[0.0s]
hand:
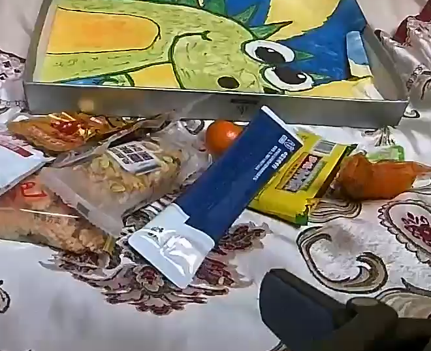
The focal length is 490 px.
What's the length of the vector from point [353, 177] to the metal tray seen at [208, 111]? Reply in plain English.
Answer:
Straight-line distance, point [353, 177] to the metal tray seen at [208, 111]: 136 mm.
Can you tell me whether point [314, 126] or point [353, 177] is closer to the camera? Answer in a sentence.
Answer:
Looking at point [314, 126] and point [353, 177], what sits nearer the lens is point [353, 177].
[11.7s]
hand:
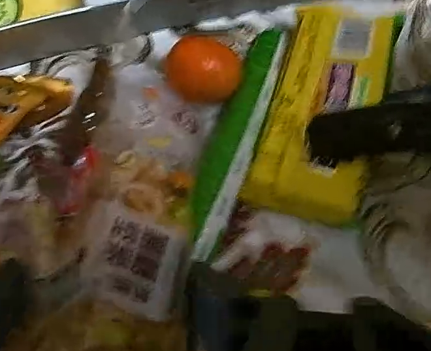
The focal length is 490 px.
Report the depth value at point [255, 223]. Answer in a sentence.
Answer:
The scene depth at point [255, 223] is 199 mm.
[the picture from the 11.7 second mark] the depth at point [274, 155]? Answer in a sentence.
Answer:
The estimated depth of point [274, 155] from the camera is 200 mm.
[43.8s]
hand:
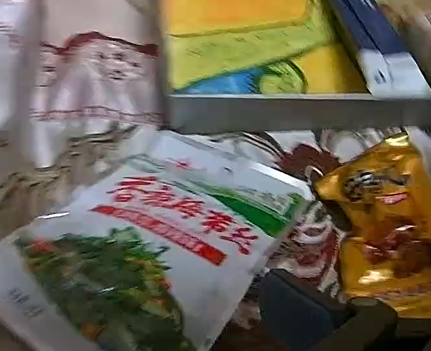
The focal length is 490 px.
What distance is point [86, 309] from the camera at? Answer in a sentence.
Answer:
The camera sees point [86, 309] at a depth of 165 mm.
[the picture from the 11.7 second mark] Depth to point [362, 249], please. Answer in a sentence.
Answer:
The distance between the lens and point [362, 249] is 193 mm.
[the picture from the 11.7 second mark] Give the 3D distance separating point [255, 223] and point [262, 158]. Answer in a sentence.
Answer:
The distance from point [255, 223] to point [262, 158] is 26 mm.
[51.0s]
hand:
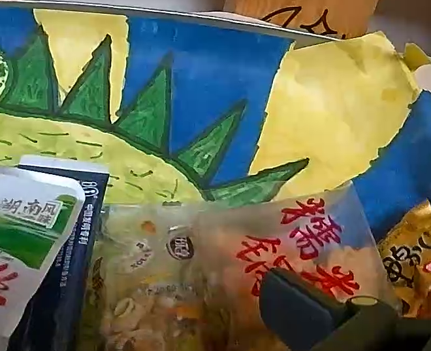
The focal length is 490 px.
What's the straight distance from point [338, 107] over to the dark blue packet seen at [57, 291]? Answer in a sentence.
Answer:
The Euclidean distance from point [338, 107] to the dark blue packet seen at [57, 291] measures 198 mm.
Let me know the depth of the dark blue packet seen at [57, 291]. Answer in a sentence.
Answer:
The dark blue packet seen at [57, 291] is at a depth of 177 mm.
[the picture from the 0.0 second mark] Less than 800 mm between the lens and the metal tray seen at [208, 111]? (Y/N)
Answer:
Y.
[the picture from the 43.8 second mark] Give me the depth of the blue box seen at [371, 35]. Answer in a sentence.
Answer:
The camera sees the blue box seen at [371, 35] at a depth of 307 mm.
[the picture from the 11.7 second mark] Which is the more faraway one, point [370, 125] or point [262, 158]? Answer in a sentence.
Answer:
Of point [370, 125] and point [262, 158], the one sitting further away is point [262, 158].
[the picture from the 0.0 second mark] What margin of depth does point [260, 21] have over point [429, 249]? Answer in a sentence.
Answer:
Behind point [429, 249], at a greater camera distance, sits point [260, 21], by 250 mm.
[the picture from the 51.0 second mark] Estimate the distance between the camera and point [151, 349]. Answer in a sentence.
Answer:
Seen from the camera, point [151, 349] lies at a depth of 149 mm.
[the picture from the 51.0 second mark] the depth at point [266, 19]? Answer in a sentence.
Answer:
The depth of point [266, 19] is 337 mm.
